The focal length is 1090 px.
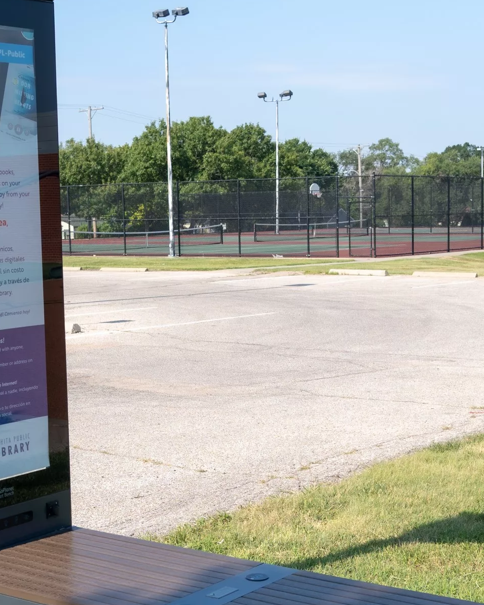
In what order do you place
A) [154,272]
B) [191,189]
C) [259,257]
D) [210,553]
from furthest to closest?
[191,189] > [259,257] > [154,272] > [210,553]

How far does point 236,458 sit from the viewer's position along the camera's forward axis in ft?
24.6

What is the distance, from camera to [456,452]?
727 cm

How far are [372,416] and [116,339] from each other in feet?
20.3

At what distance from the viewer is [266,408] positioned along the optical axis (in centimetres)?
936

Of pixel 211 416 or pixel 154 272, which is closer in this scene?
pixel 211 416

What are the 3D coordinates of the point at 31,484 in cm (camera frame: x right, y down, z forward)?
(-78, 67, 408)

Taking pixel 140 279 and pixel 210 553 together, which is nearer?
pixel 210 553

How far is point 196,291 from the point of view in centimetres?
2261

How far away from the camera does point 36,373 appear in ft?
13.3

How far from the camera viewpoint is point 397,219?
153ft

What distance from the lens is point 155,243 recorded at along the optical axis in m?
48.0

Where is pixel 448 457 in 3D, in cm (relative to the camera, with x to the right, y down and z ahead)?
(134, 100, 713)

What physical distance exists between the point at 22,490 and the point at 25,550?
0.72 feet

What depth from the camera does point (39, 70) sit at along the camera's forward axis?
13.0ft

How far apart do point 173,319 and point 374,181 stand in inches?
830

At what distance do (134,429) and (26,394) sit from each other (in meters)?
4.61

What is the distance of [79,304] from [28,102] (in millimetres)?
16097

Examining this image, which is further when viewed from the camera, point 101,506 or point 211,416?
point 211,416

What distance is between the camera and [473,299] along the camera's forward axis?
19.7 metres

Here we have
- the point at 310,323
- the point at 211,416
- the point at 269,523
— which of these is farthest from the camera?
the point at 310,323

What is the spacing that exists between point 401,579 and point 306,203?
4036 centimetres

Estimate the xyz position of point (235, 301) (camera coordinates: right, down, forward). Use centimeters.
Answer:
(-12, -2, 1990)
